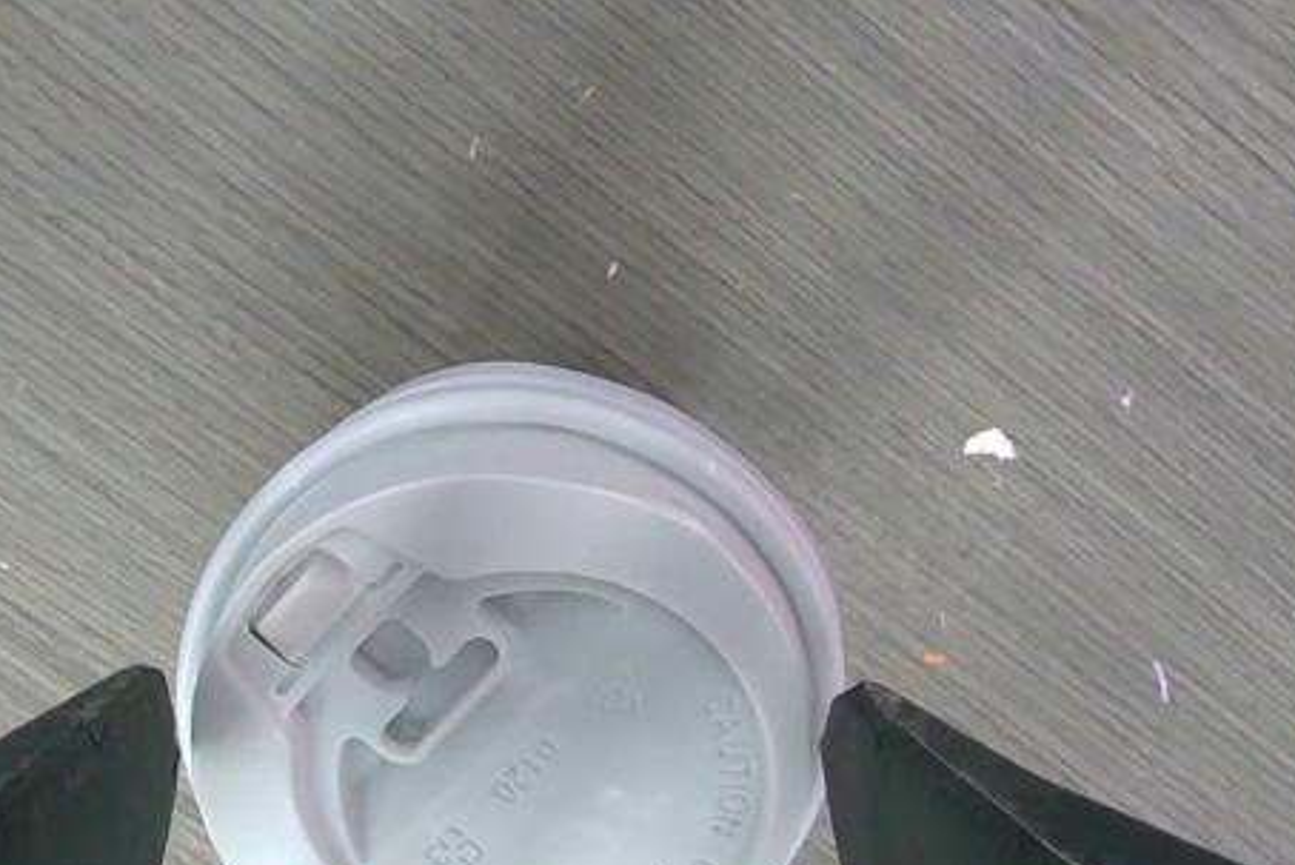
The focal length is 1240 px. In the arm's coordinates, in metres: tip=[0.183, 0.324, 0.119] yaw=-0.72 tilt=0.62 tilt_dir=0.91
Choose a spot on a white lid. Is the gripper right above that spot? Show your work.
White lid: pixel (514, 669)
Spot straight below the gripper: (496, 702)
Offset right in the picture ≈ 0.002 m
Offset up in the picture ≈ 0.005 m
Picture right, in the arm's axes = (cos(yaw), sin(yaw)) = (cos(-0.72), sin(-0.72)) = (0.752, -0.659)
Picture up, in the arm's axes = (-sin(yaw), cos(yaw)) = (0.659, 0.752)
Move = offset right × picture right + offset up × picture up = 0.002 × (0.752, -0.659) + 0.005 × (0.659, 0.752) = (0.005, 0.002) m
Goal = tip + move = (0.183, 0.324) + (0.005, 0.002) = (0.188, 0.326) m
Length of the move = √(0.005² + 0.002²) = 0.005 m
Lined up (within 0.02 m)? 0.005 < 0.02, so yes
